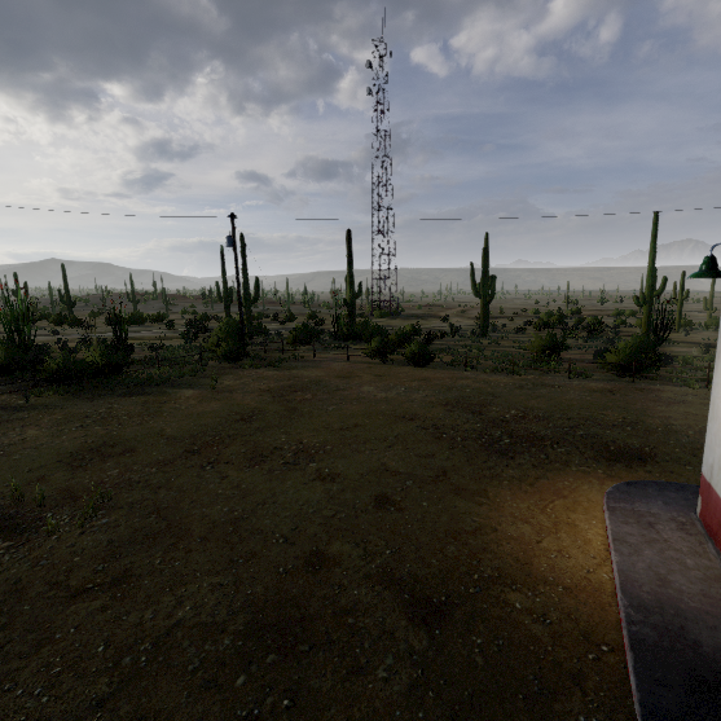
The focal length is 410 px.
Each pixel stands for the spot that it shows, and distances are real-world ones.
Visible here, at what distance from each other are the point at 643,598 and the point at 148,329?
55258 mm

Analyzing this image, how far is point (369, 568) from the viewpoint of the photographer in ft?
18.9

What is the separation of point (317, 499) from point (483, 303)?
33181 millimetres

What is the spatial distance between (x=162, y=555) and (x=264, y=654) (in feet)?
8.98

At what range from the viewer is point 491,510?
23.4 ft

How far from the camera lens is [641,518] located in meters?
6.63

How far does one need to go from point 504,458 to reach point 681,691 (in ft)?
18.7

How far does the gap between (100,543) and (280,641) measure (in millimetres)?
3871

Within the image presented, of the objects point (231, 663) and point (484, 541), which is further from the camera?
point (484, 541)

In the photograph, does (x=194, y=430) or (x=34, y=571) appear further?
(x=194, y=430)

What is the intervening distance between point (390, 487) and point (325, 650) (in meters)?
3.89

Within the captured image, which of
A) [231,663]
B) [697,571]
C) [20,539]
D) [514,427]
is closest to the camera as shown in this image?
[231,663]

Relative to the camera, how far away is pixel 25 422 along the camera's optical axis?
13665mm

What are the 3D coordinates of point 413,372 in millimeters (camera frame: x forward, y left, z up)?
(21497, -2799, -675)

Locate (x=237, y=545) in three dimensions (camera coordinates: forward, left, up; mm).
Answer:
(6563, 1927, -2938)

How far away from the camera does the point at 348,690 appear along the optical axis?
13.1 feet

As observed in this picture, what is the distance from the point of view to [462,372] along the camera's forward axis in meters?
21.3

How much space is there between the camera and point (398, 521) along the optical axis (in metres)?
6.97

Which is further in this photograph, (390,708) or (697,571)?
(697,571)

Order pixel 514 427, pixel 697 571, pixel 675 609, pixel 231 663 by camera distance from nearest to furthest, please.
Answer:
1. pixel 231 663
2. pixel 675 609
3. pixel 697 571
4. pixel 514 427

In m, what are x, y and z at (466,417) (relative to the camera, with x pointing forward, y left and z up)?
(12.40, -3.24, -1.77)

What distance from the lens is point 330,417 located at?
13.1m

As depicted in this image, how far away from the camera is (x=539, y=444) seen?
1008 centimetres
